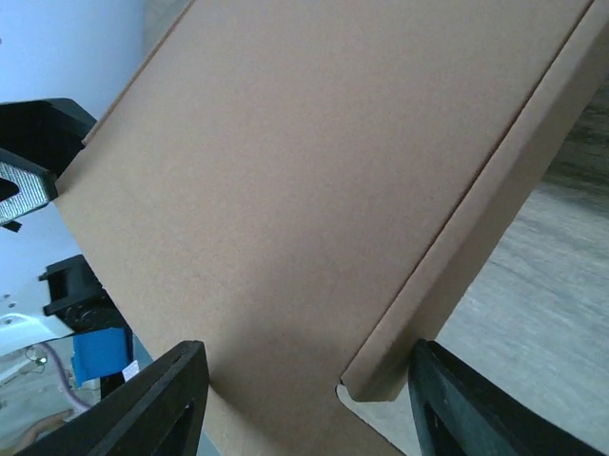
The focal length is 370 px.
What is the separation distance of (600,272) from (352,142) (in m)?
0.107

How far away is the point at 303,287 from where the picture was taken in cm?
9.6

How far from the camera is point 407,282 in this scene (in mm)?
83

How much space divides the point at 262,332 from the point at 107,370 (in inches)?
37.60

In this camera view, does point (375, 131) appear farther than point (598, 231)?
No

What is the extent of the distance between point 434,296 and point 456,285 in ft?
0.033

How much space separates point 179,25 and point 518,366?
23.3cm

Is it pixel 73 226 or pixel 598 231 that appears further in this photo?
pixel 73 226

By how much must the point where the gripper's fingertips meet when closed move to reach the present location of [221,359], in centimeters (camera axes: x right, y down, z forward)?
(-2.3, 0.1, 0.4)

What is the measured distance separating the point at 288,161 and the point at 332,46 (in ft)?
0.148

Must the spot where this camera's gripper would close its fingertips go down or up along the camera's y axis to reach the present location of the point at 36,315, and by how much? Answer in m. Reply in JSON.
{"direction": "down", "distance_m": 0.059}

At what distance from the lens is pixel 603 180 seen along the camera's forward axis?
131 millimetres

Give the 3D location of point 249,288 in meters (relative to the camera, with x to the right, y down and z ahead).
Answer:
(-0.015, 0.017, 0.104)

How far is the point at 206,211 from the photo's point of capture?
0.126 metres

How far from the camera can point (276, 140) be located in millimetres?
122

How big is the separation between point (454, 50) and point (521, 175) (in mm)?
39

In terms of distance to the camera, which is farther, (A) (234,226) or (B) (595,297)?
(B) (595,297)

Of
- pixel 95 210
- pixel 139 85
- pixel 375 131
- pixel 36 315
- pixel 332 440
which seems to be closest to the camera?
pixel 332 440

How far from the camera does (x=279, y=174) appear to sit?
0.379ft

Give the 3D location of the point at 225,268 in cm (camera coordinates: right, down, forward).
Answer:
(-2.3, 1.2, 11.1)

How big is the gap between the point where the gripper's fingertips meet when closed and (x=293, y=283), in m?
0.020

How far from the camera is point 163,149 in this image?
0.510ft

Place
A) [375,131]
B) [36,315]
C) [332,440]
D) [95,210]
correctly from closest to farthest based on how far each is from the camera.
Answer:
[332,440] < [375,131] < [95,210] < [36,315]

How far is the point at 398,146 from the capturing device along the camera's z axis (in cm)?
9.8

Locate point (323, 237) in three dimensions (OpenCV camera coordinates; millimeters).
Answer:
(5, 3, 98)

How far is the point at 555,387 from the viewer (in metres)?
0.150

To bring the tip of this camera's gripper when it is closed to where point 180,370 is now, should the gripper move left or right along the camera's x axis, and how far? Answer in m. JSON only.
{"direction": "left", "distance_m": 0.027}
